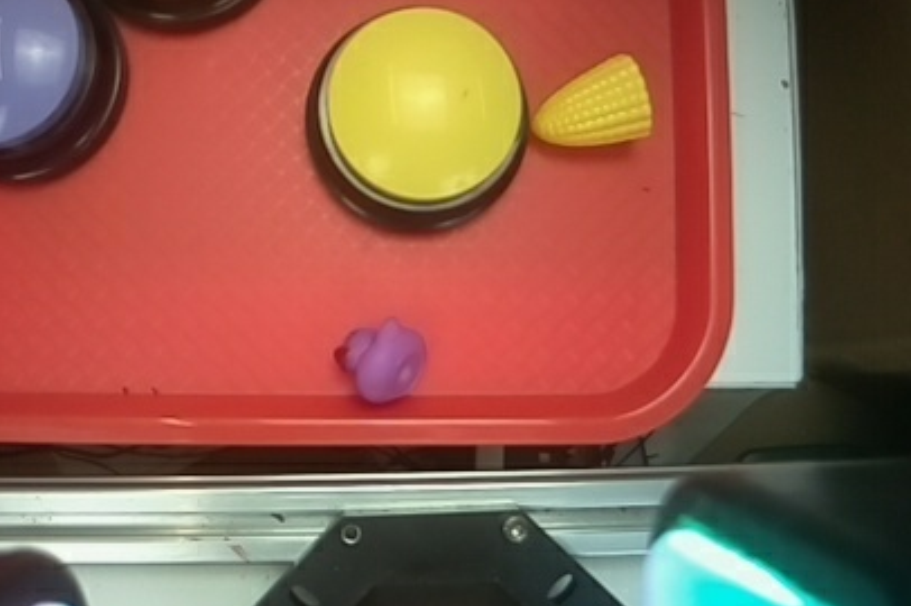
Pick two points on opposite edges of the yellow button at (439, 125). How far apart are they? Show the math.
Physical span ≈ 7.5 cm
Edge pixels: (358, 31), (489, 182)
Span in pixels = √((489 - 358)² + (182 - 31)²) = 200 px
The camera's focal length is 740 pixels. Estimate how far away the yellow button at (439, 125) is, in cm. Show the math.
Distance = focal length · physical span / span in pixels = 740 · 7.5 / 200 = 27.8 cm
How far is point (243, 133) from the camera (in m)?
0.306
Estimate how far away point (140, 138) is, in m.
0.304
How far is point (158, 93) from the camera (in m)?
0.305
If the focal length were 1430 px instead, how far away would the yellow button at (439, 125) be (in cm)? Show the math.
Distance = focal length · physical span / span in pixels = 1430 · 7.5 / 200 = 53.6 cm
